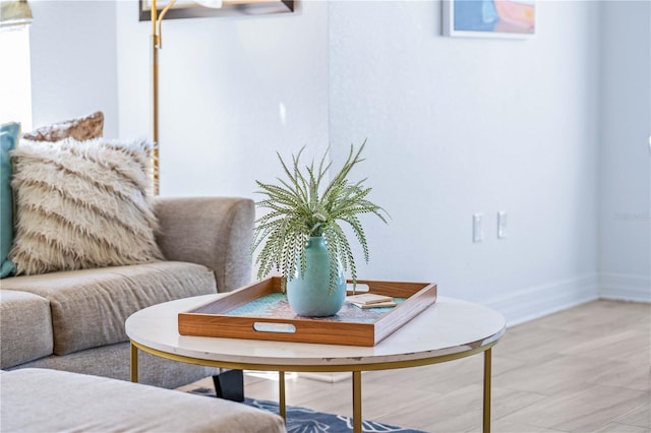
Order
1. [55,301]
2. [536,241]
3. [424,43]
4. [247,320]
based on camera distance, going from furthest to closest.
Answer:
[536,241] → [424,43] → [55,301] → [247,320]

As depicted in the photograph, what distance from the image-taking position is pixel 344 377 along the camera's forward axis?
3178 mm

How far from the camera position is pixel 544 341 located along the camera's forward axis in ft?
12.4

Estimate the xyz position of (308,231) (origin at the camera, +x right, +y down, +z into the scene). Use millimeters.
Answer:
(-35, 31, 1948)

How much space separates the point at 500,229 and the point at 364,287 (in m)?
1.91

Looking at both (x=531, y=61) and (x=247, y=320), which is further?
(x=531, y=61)

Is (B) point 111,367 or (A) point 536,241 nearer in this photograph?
(B) point 111,367

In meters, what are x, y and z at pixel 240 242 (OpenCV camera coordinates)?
(-0.27, 0.08, 2.94)

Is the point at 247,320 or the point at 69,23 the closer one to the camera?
the point at 247,320

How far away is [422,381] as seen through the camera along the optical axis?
3145 mm

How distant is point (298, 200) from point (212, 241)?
1019 mm

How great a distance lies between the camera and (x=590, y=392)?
9.87 ft

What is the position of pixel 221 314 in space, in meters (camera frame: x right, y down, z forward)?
(-0.22, 0.21, 1.97)

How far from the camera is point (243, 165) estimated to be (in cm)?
343

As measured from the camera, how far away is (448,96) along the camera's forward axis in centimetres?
372

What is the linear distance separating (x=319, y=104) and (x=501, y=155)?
3.78ft

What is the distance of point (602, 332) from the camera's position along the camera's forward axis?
3910 millimetres

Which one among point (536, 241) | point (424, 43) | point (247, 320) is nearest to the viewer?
point (247, 320)

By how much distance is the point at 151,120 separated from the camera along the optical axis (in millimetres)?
3727

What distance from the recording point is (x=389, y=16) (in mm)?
3408

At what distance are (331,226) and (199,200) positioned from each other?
115cm

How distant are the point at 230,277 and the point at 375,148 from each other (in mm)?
793

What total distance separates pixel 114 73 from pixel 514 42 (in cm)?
171
